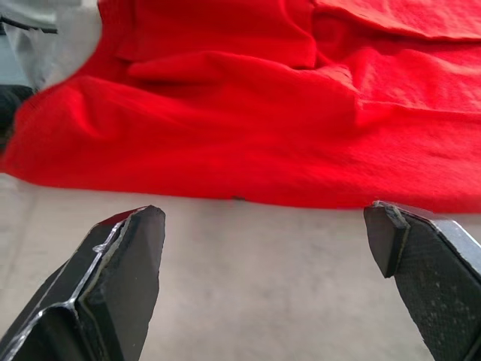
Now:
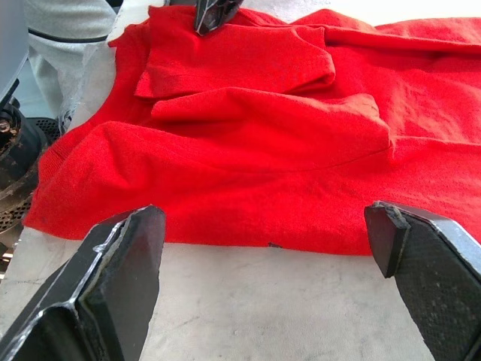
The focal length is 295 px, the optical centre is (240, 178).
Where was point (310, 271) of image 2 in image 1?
[272, 219]
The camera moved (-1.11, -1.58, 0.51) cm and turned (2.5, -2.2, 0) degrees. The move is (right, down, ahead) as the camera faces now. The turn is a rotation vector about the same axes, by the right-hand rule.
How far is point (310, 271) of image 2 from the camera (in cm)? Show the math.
In image 1: (272, 219)
Lens distortion: small
Without the rotation = (272, 219) rotated by (-2.5, 2.2, 0) degrees = (284, 232)
Parallax in y = 232 − 271 = -39 px
Pixels from centre = 232 − 178 = 54 px
Depth = (focal length × move down − pixels from centre × move ahead) ÷ parallax = (295 × (-1.58) − 54 × 0.51) ÷ (-39) = (-466.1 − 27.54) ÷ (-39) = -493.64 ÷ (-39) = 12.7 cm
